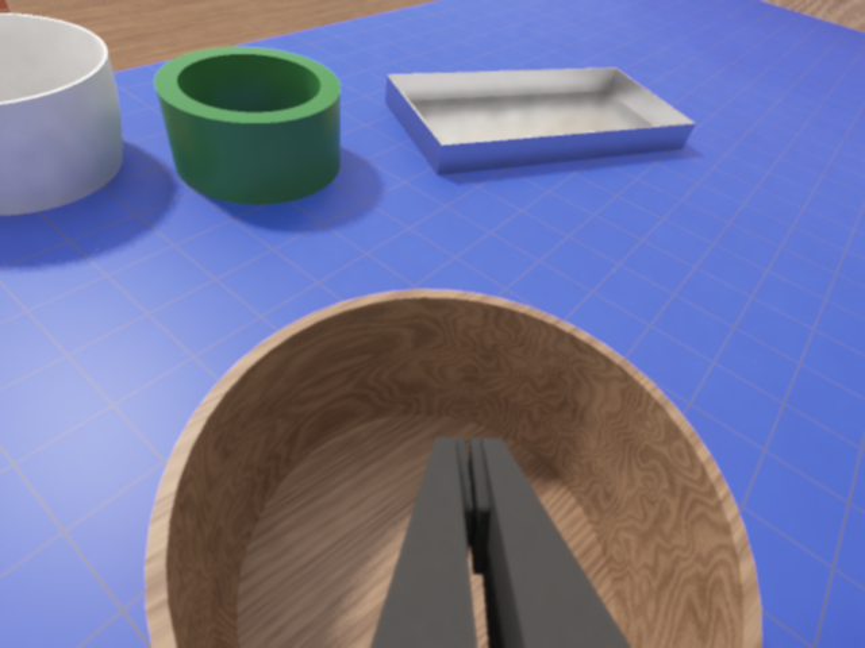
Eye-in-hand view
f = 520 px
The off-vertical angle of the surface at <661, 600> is 7°.
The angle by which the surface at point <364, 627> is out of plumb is 90°.
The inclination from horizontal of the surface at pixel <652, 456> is 88°.
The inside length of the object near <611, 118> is 21.0 centimetres.
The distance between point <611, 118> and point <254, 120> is 30.1 centimetres.
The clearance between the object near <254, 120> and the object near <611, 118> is 5.5 centimetres.
